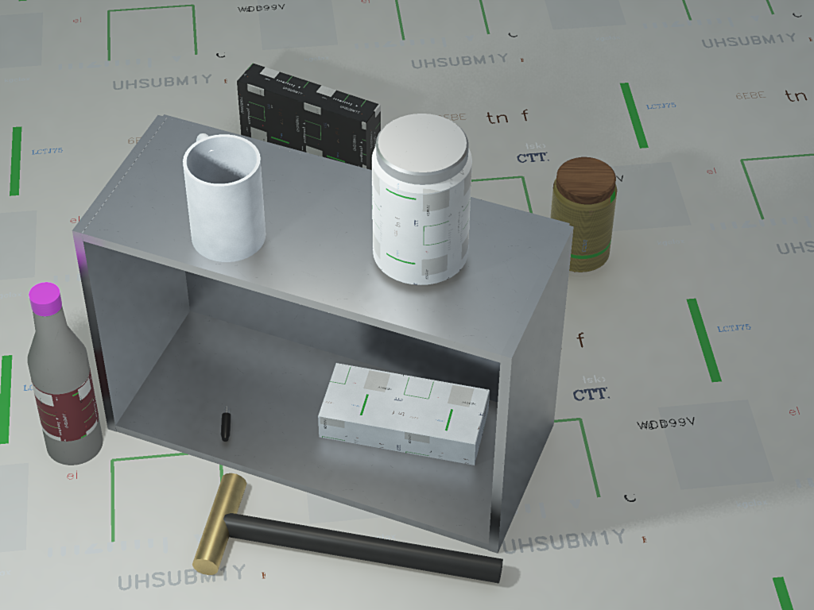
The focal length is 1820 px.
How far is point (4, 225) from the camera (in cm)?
215.7
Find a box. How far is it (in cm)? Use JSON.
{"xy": [404, 414], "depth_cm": 190.0}
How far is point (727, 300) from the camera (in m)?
2.079
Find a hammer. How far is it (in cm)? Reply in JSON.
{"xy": [325, 541], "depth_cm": 181.6}
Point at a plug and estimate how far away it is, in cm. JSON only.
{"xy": [226, 424], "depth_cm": 192.3}
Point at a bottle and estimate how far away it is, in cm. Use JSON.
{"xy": [62, 382], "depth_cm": 181.5}
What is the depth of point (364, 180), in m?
1.779
